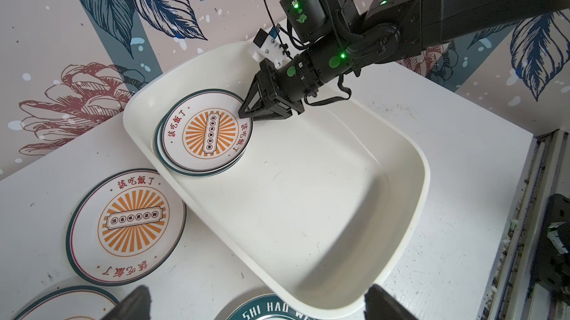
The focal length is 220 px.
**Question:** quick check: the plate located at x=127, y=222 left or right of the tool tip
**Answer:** Left

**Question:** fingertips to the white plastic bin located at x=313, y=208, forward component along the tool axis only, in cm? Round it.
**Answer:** Approx. 26 centimeters

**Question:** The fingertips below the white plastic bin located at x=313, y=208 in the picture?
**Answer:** Yes

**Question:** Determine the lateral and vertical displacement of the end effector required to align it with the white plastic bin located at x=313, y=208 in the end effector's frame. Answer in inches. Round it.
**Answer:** Right by 4 inches, then down by 6 inches

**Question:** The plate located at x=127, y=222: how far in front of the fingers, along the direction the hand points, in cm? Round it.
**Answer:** Approx. 23 centimeters

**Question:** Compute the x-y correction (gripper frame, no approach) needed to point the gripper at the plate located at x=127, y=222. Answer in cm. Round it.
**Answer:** Left by 21 centimeters, then down by 15 centimeters

